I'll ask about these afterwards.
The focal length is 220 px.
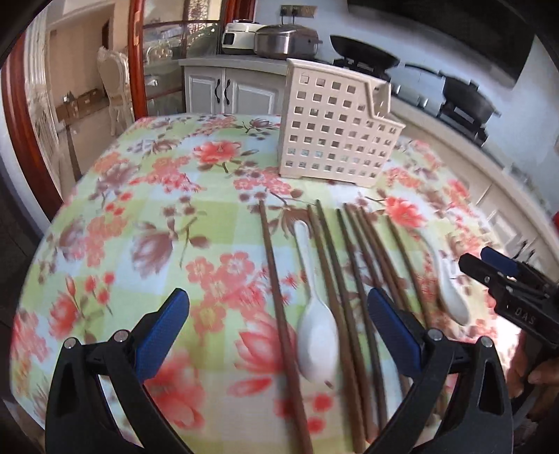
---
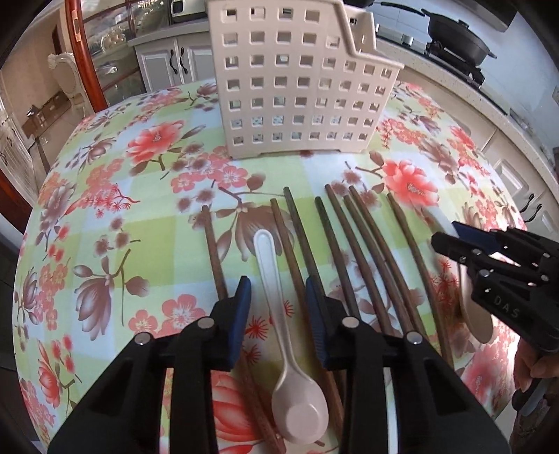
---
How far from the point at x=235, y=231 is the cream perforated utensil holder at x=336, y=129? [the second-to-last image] around 15.9 centimeters
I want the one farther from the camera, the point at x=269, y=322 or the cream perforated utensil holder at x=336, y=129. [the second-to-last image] the cream perforated utensil holder at x=336, y=129
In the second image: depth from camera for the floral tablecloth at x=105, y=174 around 18.2 centimeters
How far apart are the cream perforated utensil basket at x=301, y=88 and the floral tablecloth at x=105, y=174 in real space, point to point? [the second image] around 22.5 centimeters
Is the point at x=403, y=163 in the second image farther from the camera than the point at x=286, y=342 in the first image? yes
